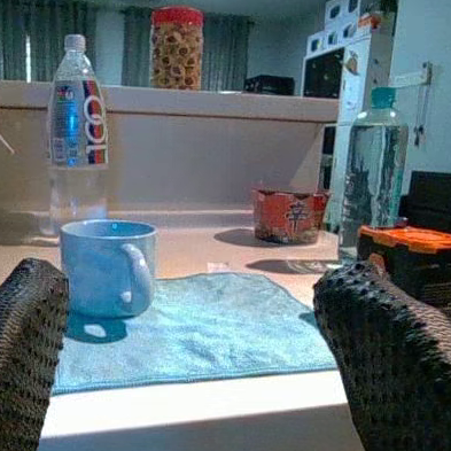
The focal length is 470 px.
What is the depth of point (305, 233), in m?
0.624
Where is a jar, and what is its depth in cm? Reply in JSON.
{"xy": [177, 48], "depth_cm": 78.7}
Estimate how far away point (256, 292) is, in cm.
41.6
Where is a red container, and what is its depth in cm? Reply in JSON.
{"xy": [288, 214], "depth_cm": 61.9}
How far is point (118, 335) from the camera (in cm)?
31.5
